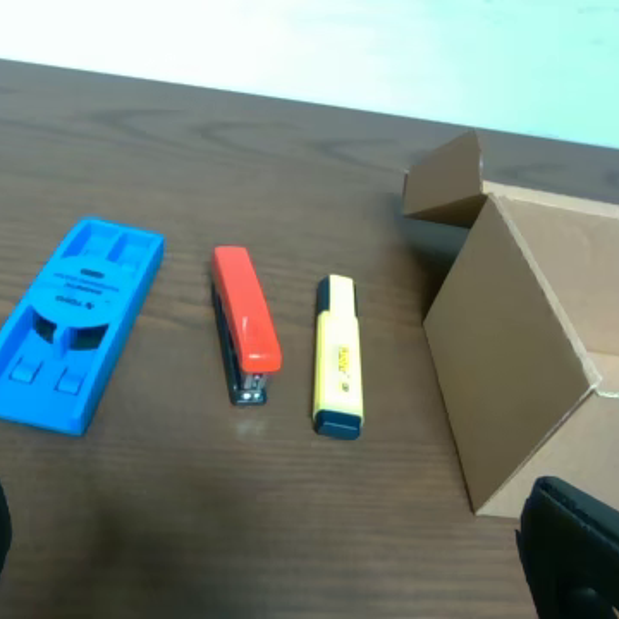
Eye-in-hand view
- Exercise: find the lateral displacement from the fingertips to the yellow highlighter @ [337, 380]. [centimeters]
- Right: 4.1 cm
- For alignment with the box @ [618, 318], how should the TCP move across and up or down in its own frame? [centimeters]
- Right: 21.7 cm, then down: 8.0 cm
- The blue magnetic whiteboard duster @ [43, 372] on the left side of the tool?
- Yep
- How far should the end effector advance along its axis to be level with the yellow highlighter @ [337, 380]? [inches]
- 7.0 in
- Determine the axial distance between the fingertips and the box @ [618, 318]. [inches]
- 9.0 in
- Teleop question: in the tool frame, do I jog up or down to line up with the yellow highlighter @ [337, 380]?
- Down
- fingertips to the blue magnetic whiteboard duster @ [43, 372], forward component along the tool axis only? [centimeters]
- 15.7 cm
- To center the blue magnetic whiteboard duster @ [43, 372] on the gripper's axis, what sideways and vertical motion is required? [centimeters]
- Left: 10.4 cm, then down: 7.3 cm
